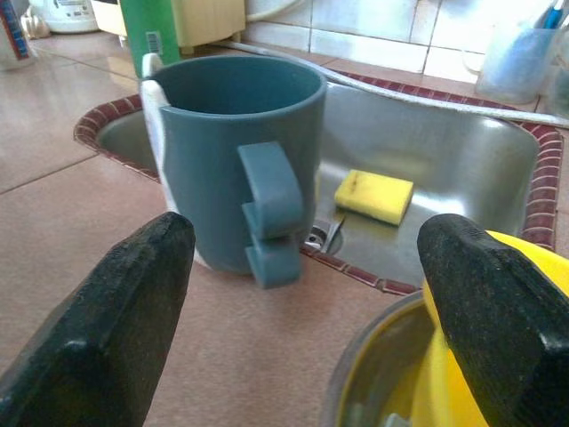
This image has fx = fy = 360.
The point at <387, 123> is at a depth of 0.479 m.
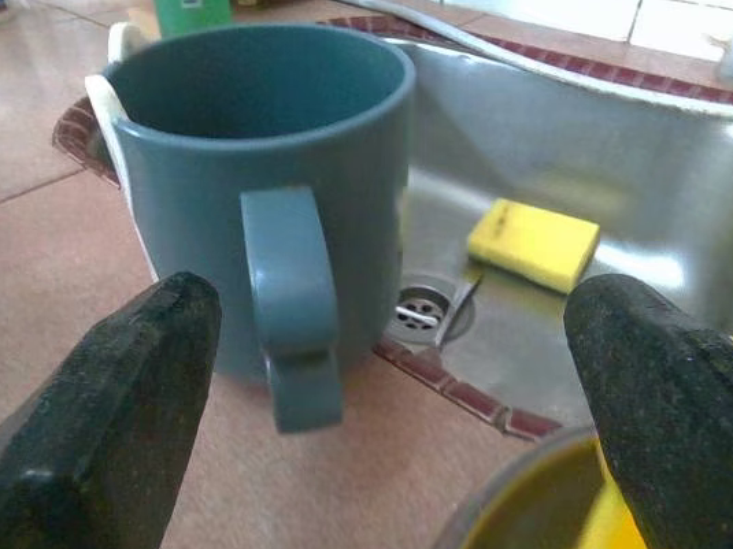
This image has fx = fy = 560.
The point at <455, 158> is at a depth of 0.532 m.
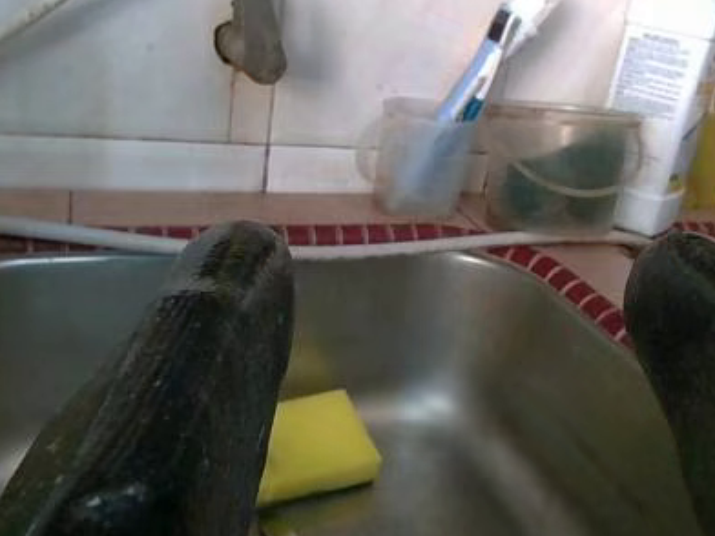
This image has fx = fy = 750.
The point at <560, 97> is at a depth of 0.610 m.
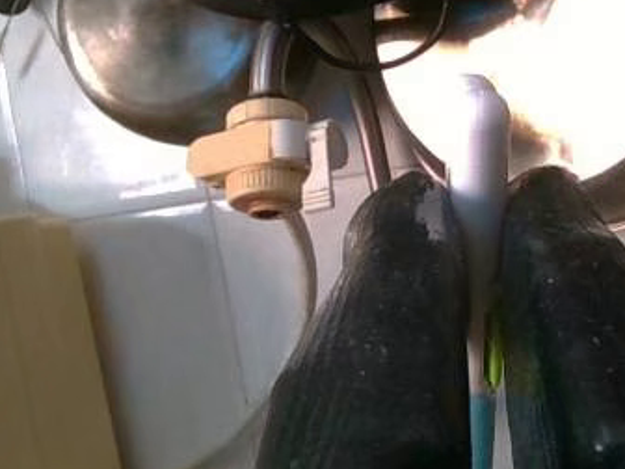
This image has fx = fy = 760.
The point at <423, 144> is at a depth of 0.476 m.
